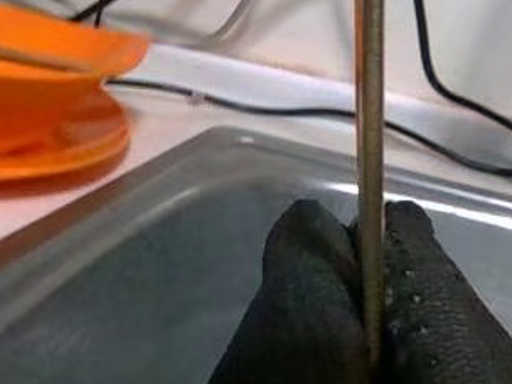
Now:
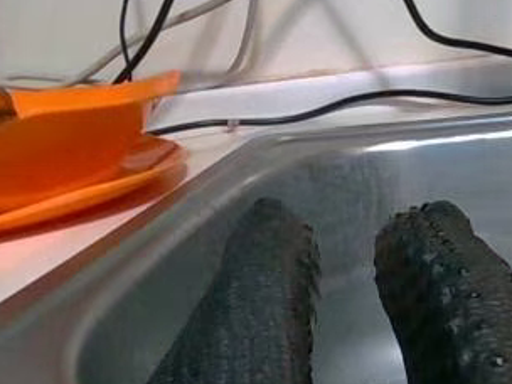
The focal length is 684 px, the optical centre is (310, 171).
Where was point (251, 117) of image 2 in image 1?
[220, 95]
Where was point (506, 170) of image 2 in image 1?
[464, 253]
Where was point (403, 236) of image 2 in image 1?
on the gripper
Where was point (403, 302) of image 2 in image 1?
on the gripper
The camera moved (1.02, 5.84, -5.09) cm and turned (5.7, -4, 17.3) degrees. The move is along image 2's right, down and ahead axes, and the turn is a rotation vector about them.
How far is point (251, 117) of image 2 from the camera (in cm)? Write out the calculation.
Same point in image 1: (220, 95)
Lens distortion: small
Without the rotation = (220, 95) rotated by (-5.7, 4, -17.3) degrees = (260, 185)
Parallax in y = 185 - 117 = 68 px
Pixels from centre = 185 - 171 = 14 px
Depth = (focal length * move down - pixels from centre * move ahead) / parallax = (684 * 5.84 - 14 * (-5.09)) / 68 = (3994.56 - (-71.26)) / 68 = 4065.82 / 68 = 59.8 cm
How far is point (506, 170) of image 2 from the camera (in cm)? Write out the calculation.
Same point in image 1: (464, 253)
Lens distortion: small
Without the rotation = (464, 253) rotated by (-5.7, 4, -17.3) degrees = (545, 265)
Parallax in y = 265 - 170 = 95 px
Pixels from centre = 265 - 171 = 94 px
Depth = (focal length * move down - pixels from centre * move ahead) / parallax = (684 * 5.84 - 94 * (-5.09)) / 95 = (3994.56 - (-478.46)) / 95 = 4473.02 / 95 = 47.1 cm
